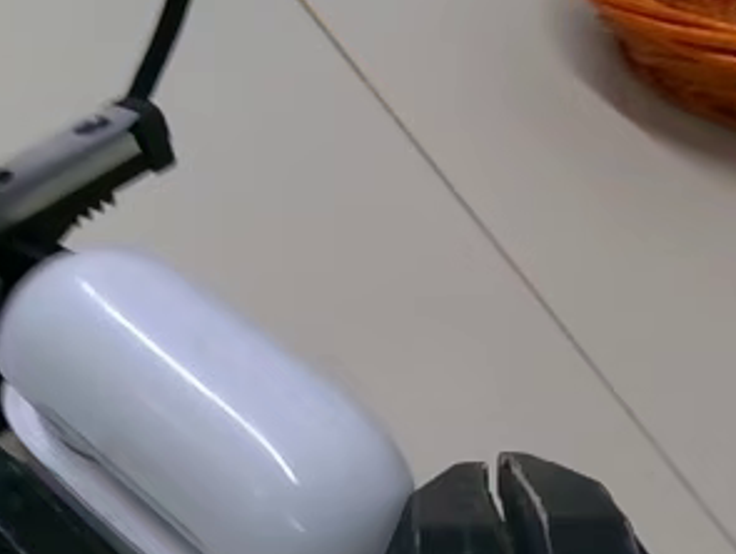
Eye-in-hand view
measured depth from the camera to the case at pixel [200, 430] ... 9.3cm
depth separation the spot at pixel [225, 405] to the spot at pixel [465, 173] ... 35.7cm
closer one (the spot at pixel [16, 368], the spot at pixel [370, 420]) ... The spot at pixel [370, 420]
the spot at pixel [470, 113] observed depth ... 48.7cm
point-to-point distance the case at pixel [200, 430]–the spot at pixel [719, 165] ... 41.2cm
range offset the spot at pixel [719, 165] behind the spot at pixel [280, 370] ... 36.0cm
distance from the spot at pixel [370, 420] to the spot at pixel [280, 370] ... 1.0cm
